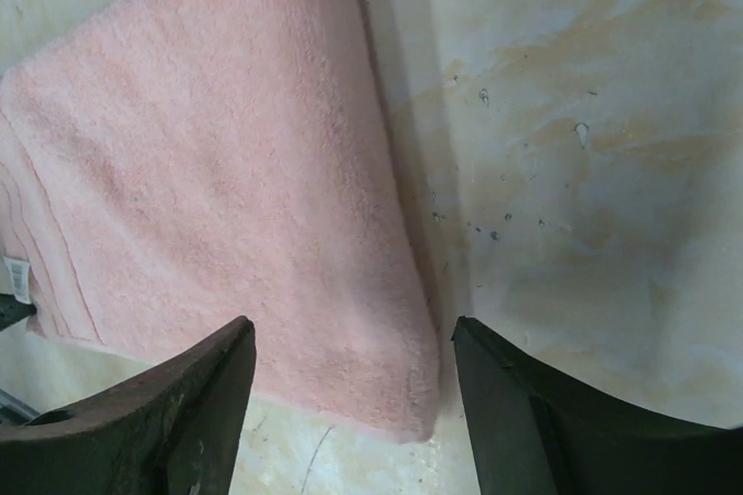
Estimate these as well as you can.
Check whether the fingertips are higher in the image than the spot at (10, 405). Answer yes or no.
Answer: Yes.
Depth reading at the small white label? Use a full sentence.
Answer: Judging by eye, the small white label is 34.1 centimetres from the camera.
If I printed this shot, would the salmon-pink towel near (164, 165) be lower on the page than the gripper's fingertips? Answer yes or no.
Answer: No.
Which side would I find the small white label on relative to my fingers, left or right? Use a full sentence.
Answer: Relative to the gripper, the small white label is on the left.
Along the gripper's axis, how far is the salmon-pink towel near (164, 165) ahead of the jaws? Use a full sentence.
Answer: The approach depth from the fingertips to the salmon-pink towel is about 8.8 centimetres.
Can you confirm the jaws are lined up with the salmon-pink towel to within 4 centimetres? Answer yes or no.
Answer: no
